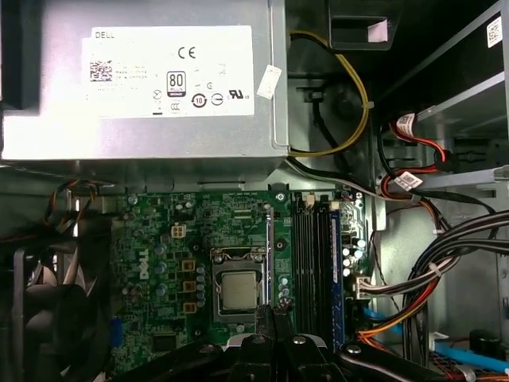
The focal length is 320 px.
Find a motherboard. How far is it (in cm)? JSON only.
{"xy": [160, 263], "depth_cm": 27.6}
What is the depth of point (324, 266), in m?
0.281
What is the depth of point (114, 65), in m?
0.143
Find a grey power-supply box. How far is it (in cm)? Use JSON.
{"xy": [144, 79], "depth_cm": 14.3}
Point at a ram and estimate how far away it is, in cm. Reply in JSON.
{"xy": [270, 255], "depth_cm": 27.8}
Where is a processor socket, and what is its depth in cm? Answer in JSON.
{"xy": [239, 289], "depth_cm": 27.6}
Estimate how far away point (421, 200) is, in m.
0.265
